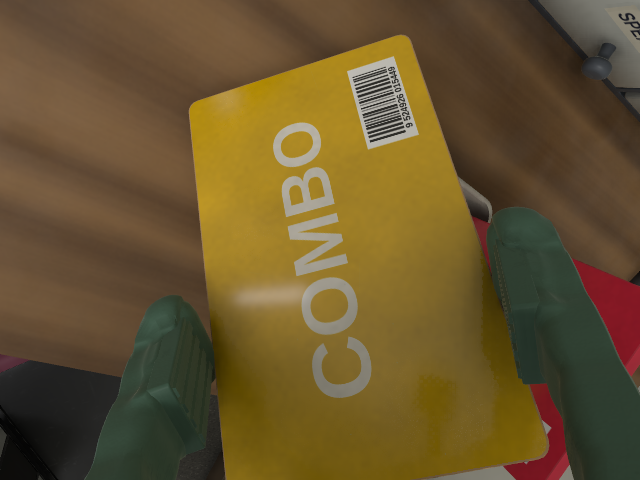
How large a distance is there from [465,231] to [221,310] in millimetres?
79

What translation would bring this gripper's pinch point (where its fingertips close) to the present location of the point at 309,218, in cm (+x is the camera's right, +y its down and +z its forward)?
(-1.0, -2.4, 1.2)

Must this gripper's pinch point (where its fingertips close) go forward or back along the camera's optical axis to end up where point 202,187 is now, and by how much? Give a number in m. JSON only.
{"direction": "forward", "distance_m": 0.025}

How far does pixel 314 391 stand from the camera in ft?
0.422

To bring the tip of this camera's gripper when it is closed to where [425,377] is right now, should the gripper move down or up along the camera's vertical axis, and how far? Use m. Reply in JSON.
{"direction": "down", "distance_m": 0.021}

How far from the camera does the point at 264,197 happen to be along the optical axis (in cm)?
15.3

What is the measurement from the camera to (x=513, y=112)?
28.8 cm

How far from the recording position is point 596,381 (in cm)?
7.1

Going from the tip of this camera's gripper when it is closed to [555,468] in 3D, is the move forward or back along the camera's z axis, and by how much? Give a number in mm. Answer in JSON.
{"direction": "forward", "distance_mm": 32}

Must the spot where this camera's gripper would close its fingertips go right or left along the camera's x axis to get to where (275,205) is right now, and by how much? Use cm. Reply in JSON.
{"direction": "left", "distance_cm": 2.1}

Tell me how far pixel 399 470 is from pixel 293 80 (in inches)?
5.18

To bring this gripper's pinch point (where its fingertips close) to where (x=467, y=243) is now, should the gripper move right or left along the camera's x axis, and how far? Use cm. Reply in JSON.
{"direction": "right", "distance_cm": 3.7}

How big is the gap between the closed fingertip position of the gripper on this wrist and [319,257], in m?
0.015

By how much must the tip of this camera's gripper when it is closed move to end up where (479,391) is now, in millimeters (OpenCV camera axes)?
(36, 23, -16)

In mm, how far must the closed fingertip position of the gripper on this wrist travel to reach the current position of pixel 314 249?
18

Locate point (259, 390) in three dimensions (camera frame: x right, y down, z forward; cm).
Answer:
(-1.8, 4.4, 13.2)

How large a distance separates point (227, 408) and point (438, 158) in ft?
0.327

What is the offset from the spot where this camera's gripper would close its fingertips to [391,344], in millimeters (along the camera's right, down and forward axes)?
(14, 13, -7)

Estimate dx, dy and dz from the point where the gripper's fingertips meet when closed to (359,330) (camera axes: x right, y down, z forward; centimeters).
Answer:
(0.5, 0.9, -0.3)

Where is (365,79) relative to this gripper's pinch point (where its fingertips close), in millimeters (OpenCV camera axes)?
(10, -73, 24)
